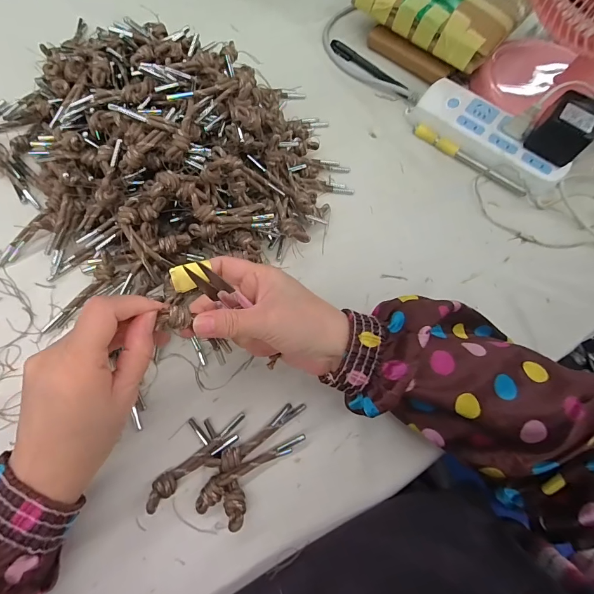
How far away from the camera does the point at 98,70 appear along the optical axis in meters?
0.315

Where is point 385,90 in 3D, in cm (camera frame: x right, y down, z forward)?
(11.6, -27.9, 47.9)

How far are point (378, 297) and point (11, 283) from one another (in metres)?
0.348

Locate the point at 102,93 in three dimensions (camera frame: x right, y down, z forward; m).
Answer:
(-0.183, -0.191, 0.310)

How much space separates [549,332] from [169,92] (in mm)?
441

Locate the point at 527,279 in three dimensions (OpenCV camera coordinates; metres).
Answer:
(0.234, -0.021, 0.398)

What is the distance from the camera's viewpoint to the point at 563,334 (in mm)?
390

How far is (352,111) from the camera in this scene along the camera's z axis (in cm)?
46.0

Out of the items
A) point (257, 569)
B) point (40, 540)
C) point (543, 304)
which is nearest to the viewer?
point (40, 540)

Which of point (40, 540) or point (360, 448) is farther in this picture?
point (360, 448)

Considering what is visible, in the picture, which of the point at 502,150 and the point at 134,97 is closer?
the point at 134,97

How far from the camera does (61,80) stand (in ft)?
1.049

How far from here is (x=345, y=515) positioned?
0.961 feet

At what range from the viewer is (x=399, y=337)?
0.264 m

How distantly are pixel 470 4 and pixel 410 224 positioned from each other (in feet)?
0.998

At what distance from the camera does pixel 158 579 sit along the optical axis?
0.260 meters

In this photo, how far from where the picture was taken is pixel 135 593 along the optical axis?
0.836 ft

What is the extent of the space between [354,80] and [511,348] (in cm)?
38.7

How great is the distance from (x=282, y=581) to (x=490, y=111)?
524mm

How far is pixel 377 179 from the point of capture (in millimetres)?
420

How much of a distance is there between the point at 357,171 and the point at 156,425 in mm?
338

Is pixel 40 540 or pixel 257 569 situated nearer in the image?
pixel 40 540

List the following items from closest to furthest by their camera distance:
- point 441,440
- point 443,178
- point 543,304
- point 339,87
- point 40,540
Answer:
point 40,540, point 441,440, point 543,304, point 443,178, point 339,87
